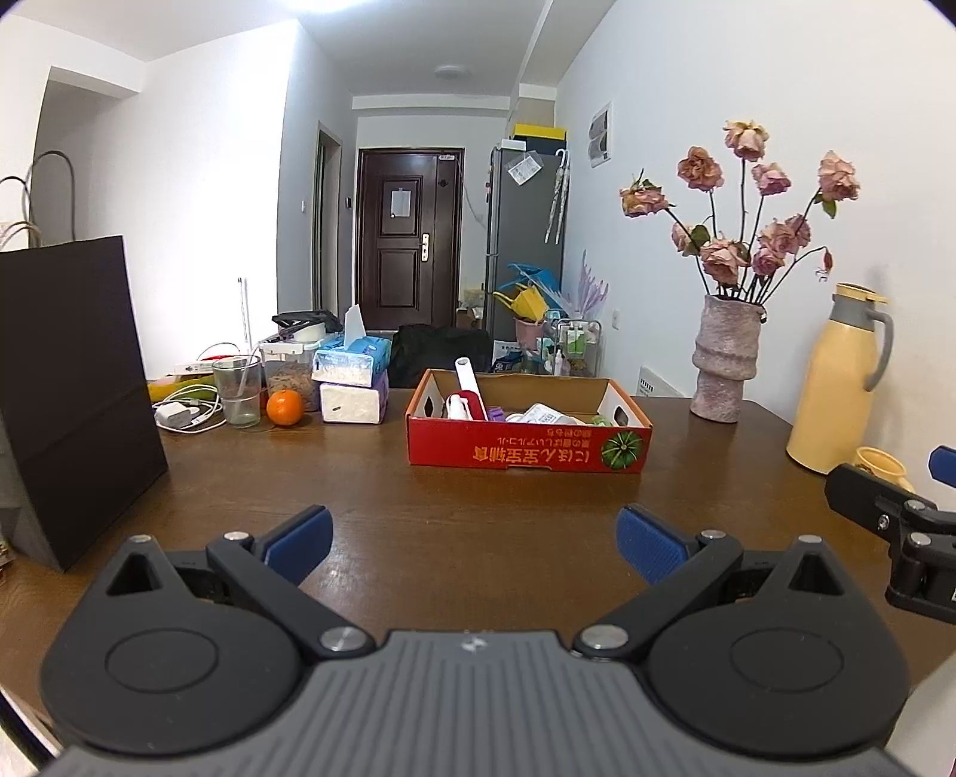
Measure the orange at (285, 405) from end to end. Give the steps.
True size ≈ 5.9 cm
Endpoints: (285, 389), (285, 426)
Size in the image = 426 - 389 = 37 px
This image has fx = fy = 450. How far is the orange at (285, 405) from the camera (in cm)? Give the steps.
Distance = focal length · true size / size in the image = 450 · 5.9 / 37 = 71.8 cm
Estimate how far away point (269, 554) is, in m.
0.095
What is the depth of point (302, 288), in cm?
324.7
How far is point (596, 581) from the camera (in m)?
0.386
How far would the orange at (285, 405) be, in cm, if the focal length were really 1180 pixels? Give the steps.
Distance = focal length · true size / size in the image = 1180 · 5.9 / 37 = 188.2 cm
